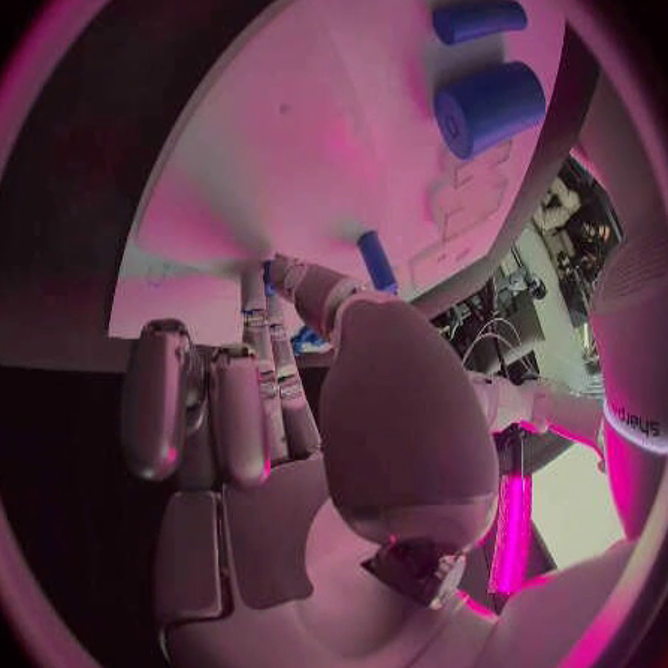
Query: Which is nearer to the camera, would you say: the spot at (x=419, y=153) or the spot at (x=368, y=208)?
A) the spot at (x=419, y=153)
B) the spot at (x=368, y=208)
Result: A) the spot at (x=419, y=153)
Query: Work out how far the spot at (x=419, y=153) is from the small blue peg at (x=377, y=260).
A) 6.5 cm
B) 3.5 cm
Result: A) 6.5 cm
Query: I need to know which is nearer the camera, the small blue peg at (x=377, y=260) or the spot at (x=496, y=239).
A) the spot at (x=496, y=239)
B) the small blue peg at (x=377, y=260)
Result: B) the small blue peg at (x=377, y=260)
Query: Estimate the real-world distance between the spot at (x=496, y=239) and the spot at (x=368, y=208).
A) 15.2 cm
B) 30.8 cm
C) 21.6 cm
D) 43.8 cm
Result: B) 30.8 cm
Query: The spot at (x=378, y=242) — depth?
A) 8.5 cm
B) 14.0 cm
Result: B) 14.0 cm
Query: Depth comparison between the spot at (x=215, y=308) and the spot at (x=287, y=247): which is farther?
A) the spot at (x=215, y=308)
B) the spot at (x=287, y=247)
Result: A) the spot at (x=215, y=308)
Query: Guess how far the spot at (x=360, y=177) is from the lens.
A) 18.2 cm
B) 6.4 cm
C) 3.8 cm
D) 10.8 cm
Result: D) 10.8 cm
